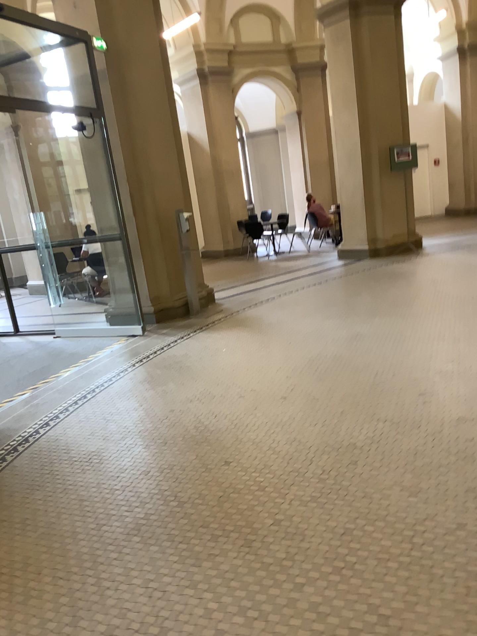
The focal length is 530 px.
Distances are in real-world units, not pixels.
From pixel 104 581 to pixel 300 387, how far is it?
203 cm

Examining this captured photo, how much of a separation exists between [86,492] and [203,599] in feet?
3.60

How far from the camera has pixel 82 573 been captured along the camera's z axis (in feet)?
7.12

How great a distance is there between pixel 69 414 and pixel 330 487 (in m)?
2.18

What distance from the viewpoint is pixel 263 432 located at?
319cm

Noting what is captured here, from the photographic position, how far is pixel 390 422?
3080 mm

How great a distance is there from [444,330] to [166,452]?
2.73 m

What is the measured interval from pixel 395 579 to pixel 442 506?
490 mm

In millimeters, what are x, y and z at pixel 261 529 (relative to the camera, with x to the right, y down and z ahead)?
(93, 924, 2287)

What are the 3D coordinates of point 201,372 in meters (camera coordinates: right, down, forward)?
(-0.32, 0.47, 4.40)

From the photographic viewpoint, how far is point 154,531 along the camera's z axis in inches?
93.5

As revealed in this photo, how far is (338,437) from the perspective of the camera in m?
3.00

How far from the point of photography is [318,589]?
1.91m

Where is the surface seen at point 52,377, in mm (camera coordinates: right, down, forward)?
(-1728, 567, 4867)

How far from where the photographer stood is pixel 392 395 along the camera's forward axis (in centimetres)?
345

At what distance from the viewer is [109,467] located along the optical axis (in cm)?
303

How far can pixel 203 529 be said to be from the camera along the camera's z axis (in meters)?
2.34

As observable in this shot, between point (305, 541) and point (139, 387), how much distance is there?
239 centimetres
